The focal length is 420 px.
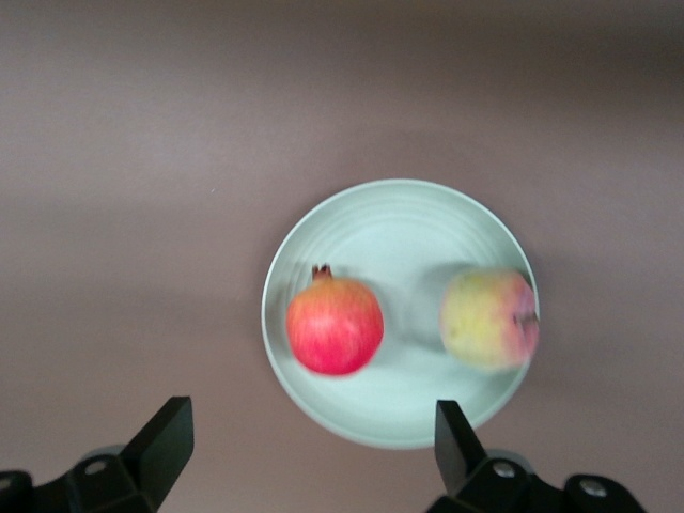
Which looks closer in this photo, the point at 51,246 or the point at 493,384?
the point at 493,384

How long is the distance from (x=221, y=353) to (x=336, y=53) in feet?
0.931

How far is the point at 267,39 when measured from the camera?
34.5cm

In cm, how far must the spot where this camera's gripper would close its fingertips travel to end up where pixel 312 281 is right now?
17.5

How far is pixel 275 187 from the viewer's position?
0.361 meters

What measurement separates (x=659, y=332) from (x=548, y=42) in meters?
0.260

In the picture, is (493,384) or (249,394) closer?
(493,384)

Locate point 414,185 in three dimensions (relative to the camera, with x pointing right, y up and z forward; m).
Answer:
(0.056, 0.059, 0.336)

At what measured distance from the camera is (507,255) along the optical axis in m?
0.339

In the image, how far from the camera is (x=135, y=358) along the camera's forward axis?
0.394 metres

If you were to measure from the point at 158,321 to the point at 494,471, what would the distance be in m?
0.355

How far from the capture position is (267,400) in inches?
15.29

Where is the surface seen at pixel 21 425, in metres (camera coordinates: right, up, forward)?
(-0.326, -0.169, 0.414)

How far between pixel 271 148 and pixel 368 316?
167mm

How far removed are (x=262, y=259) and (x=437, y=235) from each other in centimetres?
15.5

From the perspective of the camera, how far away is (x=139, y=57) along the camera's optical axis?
0.355 m

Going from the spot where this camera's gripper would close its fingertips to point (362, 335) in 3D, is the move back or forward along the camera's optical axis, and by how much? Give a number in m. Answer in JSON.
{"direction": "forward", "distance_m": 0.144}

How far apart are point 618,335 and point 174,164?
1.361 ft

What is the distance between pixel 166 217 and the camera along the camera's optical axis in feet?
1.224

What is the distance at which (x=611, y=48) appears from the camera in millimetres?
326

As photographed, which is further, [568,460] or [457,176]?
[568,460]

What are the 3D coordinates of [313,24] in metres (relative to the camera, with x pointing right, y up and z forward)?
(-0.026, 0.194, 0.341)

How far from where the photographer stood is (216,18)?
346 millimetres

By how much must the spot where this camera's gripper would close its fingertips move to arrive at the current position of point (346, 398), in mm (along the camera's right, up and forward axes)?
(13, -67, 210)

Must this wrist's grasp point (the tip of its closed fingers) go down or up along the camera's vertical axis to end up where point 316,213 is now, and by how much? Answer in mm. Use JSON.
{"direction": "up", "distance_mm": 97}
